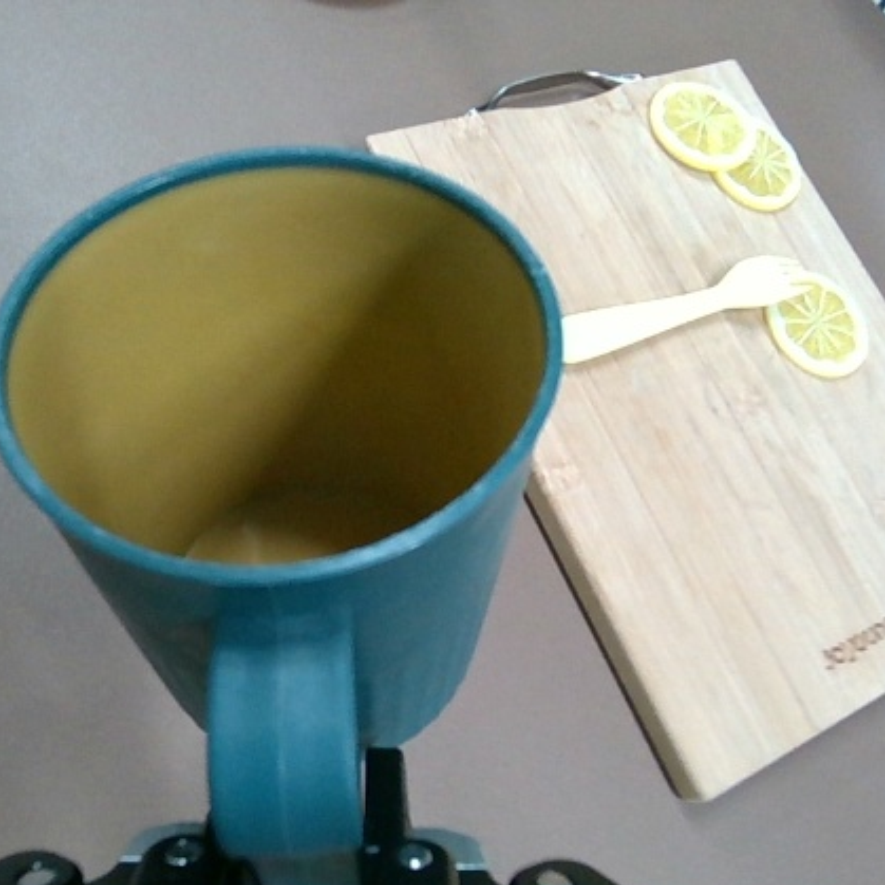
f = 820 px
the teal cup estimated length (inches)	4
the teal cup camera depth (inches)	7
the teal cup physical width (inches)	3
